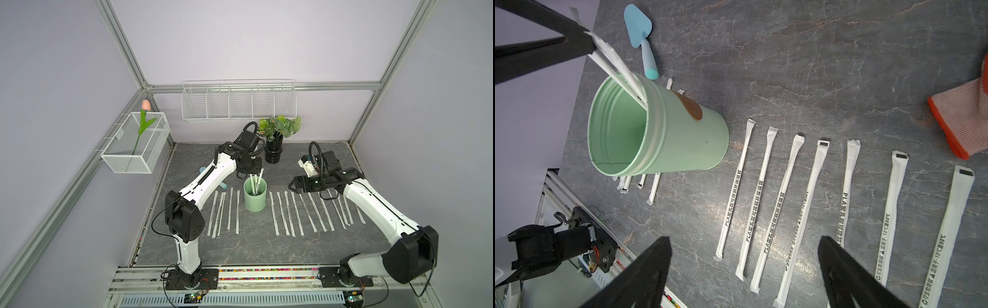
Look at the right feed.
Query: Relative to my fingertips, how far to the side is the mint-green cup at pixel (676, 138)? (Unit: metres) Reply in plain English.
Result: The sideways correction needed to align the end effector with the mint-green cup at pixel (676, 138) is 0.077 metres to the left.
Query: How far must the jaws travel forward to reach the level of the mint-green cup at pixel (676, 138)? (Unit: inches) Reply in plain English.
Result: The fingertips would draw level with the mint-green cup at pixel (676, 138) after a forward move of 4.6 inches.
